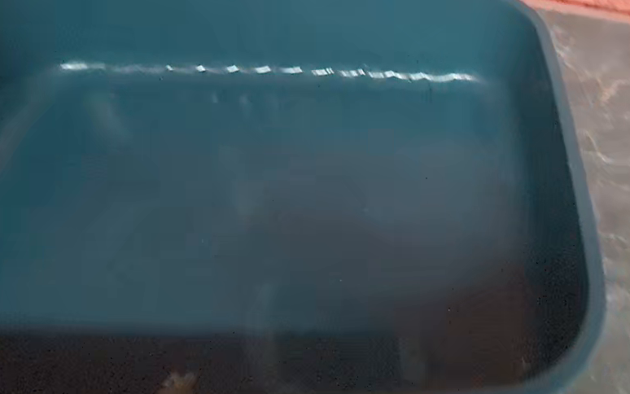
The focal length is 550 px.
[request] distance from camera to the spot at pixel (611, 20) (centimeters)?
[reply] It's about 41.1cm away.
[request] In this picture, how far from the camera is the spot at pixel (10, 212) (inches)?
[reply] 14.5in.
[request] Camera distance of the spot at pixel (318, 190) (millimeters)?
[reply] Roughly 343mm.
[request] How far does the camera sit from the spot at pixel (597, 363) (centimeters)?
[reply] Its depth is about 27.3cm.
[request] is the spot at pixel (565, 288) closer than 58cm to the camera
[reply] yep
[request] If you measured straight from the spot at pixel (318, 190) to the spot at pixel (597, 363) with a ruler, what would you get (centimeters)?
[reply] Estimated: 17.8cm.
